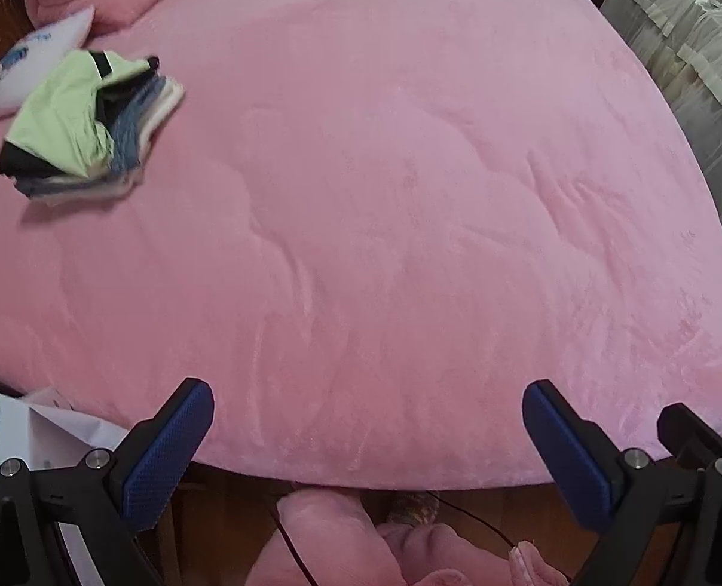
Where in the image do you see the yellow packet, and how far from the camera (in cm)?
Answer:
No yellow packet in this image
